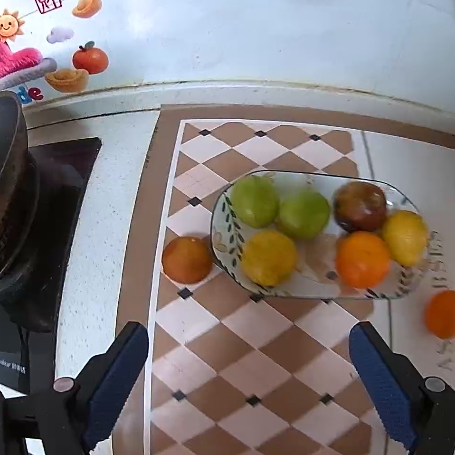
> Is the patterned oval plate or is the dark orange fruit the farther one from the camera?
The patterned oval plate
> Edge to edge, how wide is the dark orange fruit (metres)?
0.056 m
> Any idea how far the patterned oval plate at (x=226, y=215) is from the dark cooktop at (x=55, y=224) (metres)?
0.251 m
